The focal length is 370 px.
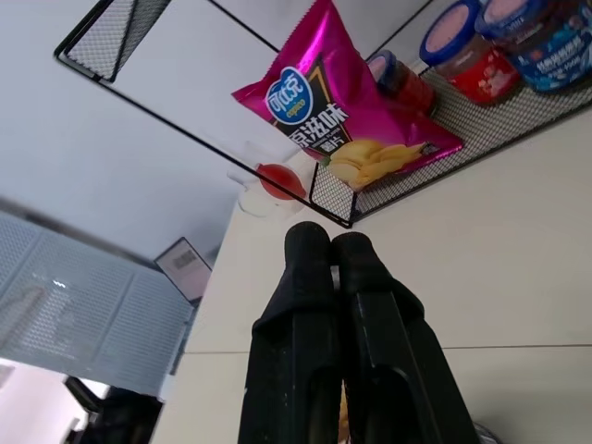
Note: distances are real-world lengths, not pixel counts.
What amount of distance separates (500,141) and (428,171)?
7.1 cm

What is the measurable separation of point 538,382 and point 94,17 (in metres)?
0.426

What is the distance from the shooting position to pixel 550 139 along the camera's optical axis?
0.880 feet

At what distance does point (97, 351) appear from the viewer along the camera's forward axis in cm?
139.4

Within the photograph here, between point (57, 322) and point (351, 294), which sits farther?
point (57, 322)

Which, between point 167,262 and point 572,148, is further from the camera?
point 167,262

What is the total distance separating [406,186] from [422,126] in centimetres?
6.5

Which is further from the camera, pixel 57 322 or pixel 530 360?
pixel 57 322

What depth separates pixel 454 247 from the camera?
29.8cm

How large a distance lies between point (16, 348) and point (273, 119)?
4.744 feet

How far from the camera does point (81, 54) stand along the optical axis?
1.002 feet

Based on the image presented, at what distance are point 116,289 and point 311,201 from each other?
1.322 metres

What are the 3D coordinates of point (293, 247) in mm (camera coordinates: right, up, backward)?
(0, -5, -83)

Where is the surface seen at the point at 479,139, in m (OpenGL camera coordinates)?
(0.167, 0.075, -0.323)

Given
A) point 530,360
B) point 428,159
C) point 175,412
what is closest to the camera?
point 530,360

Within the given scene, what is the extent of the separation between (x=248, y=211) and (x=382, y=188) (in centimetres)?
42.2

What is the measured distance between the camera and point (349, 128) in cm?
32.1

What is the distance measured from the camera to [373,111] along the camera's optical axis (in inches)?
12.35

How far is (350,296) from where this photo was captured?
7.0 cm

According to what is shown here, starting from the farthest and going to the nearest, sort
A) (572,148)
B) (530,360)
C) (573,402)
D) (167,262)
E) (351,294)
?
(167,262) → (572,148) → (530,360) → (573,402) → (351,294)

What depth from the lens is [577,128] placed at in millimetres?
254

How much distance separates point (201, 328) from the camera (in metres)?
0.706

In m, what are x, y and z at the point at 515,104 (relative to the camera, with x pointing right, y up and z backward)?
(0.191, 0.101, -0.309)
